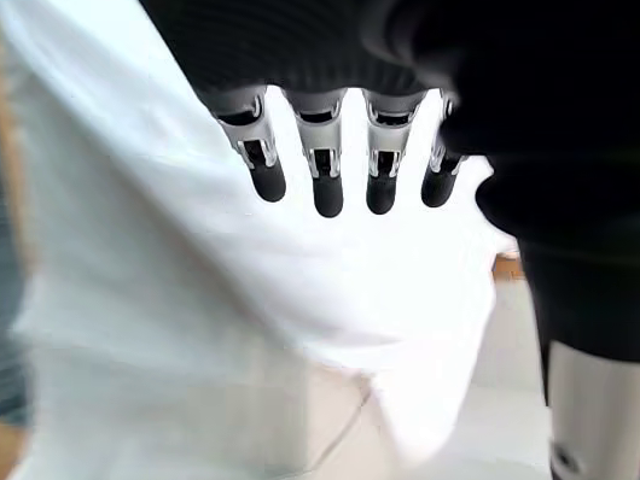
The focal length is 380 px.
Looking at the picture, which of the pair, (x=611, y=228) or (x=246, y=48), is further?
(x=246, y=48)

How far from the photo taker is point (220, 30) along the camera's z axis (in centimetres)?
7.3

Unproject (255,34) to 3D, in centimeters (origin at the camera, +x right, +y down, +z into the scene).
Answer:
(-1.1, -3.6, 7.1)

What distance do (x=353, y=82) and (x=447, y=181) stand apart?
4.05 inches

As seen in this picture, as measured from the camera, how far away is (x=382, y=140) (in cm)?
14.2

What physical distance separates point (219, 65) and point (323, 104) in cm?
3.0

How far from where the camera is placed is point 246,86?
0.290 feet

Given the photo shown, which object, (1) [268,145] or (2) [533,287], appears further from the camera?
(1) [268,145]

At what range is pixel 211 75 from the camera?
85mm

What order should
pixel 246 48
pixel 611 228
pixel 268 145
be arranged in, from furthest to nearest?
pixel 268 145
pixel 246 48
pixel 611 228

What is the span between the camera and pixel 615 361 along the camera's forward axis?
0.193 ft

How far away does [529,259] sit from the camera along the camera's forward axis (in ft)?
0.211

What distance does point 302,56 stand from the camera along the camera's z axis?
0.072 metres

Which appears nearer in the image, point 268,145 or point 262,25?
point 262,25

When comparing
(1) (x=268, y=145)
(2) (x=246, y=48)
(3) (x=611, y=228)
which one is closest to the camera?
(3) (x=611, y=228)

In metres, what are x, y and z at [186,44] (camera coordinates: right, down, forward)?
(-0.025, -0.037, 0.078)

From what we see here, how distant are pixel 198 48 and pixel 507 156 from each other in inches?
2.38

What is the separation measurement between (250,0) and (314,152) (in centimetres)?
8.6

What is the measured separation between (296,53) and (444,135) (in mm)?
31

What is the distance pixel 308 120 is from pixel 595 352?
0.101m

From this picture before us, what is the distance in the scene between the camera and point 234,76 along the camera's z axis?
0.083m

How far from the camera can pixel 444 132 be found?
6.5cm

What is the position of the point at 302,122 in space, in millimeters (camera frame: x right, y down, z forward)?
(-5, -39, 130)
